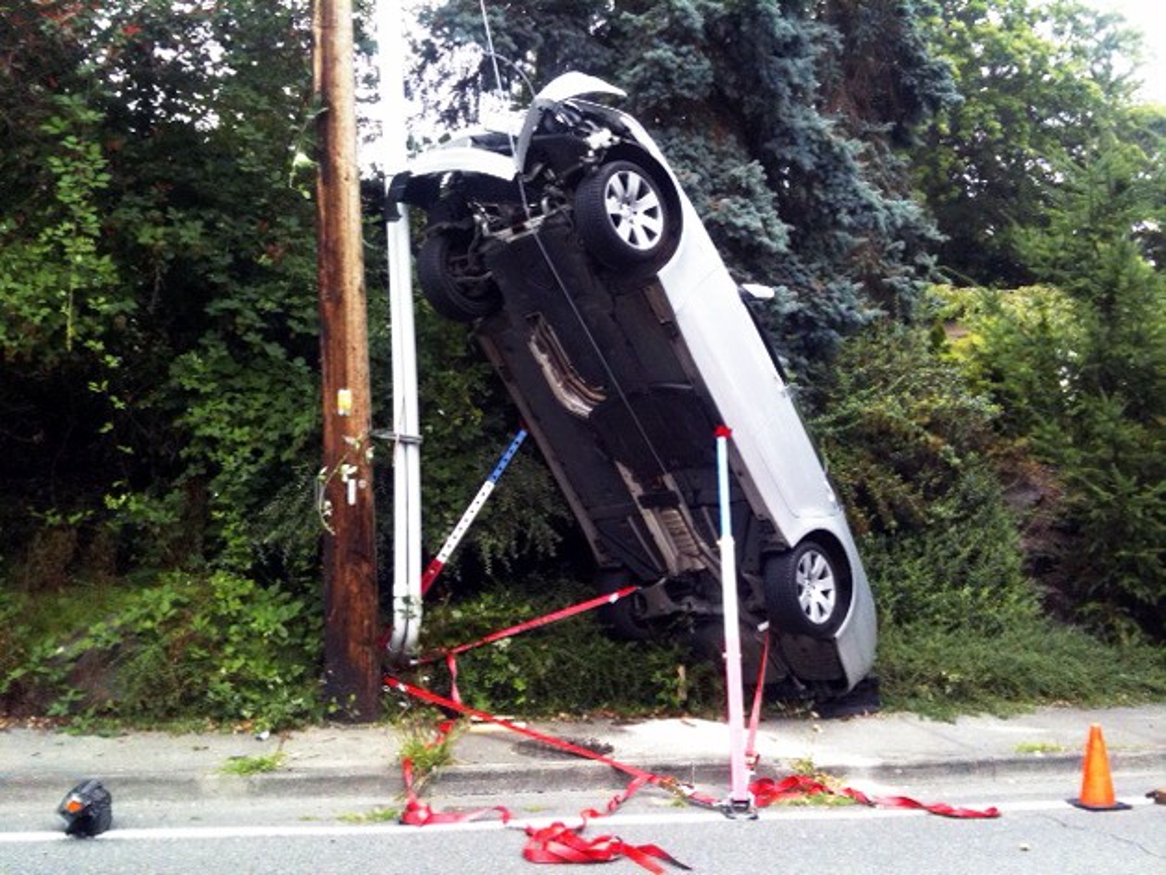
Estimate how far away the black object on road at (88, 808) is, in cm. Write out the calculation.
Opposite edges: (84, 779), (84, 838)
Physical size ~ 27.0 cm
Size in pixels = 838 - 779 = 59 px
Focal length ~ 1200 px
Distance = focal length * physical size / size in pixels = 1200 * 27.0 / 59 = 549.2 cm
